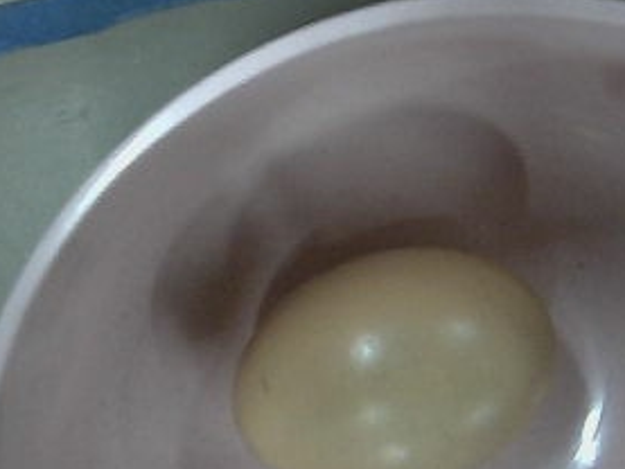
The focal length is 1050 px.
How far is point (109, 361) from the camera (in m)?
0.174
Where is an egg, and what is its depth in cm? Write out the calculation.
Location: (400, 366)
Opposite edges: (237, 425), (549, 321)
Size in the image = √((549 - 237)² + (425 - 321)²) = 329 px
Actual size ≈ 5.8 cm
Depth = focal length · actual size / size in the image = 1050 · 5.8 / 329 = 18.5 cm
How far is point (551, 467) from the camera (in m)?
0.208
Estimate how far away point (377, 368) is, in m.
0.177
